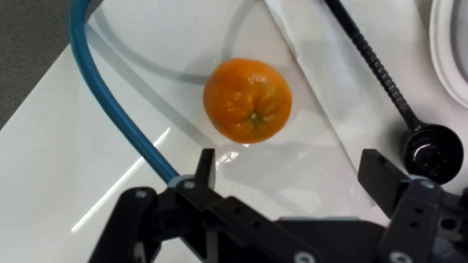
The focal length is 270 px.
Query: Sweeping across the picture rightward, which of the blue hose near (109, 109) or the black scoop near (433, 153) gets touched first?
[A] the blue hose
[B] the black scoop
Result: [A]
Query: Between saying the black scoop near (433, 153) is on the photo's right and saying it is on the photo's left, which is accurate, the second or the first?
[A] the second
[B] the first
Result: [B]
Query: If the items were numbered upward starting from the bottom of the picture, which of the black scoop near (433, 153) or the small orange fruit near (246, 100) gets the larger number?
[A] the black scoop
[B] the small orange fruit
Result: [B]
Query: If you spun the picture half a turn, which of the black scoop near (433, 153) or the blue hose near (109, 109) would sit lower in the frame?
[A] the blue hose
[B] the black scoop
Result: [A]
